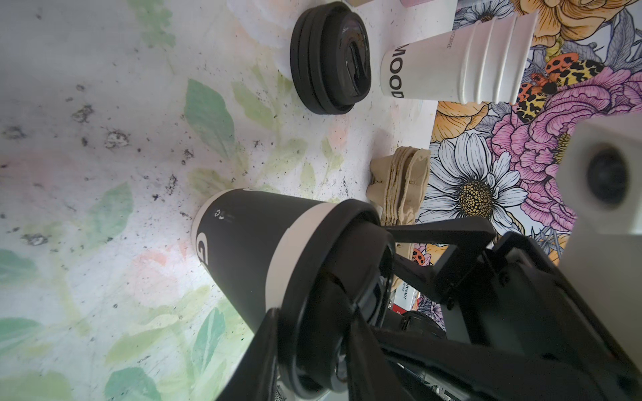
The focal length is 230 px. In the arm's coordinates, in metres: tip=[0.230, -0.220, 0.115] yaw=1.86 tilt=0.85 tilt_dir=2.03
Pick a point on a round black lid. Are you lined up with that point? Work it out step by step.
Round black lid: at (334, 278)
Going straight down, the gripper lands at: (199, 230)
Offset right in the image: about 0.004 m
Offset up in the image: about 0.022 m (measured in the arm's xy plane; from this camera angle, the point appears below the landing spot)
Image right, in the arm's axes = (cos(yaw), sin(yaw)) = (cos(1.86), sin(1.86)) = (-0.285, 0.958)
Image up, in the arm's axes = (-sin(yaw), cos(yaw)) = (-0.958, -0.285)
Move = offset right * image right + offset up * image up = 0.004 * (-0.285, 0.958) + 0.022 * (-0.958, -0.285) = (-0.022, -0.002) m
Goal = tip + move = (0.230, -0.220) + (-0.022, -0.002) = (0.208, -0.222) m
Distance to move = sqrt((-0.022)^2 + (-0.002)^2) = 0.022 m
Lined up (within 0.02 m)? 0.022 >= 0.02, so no
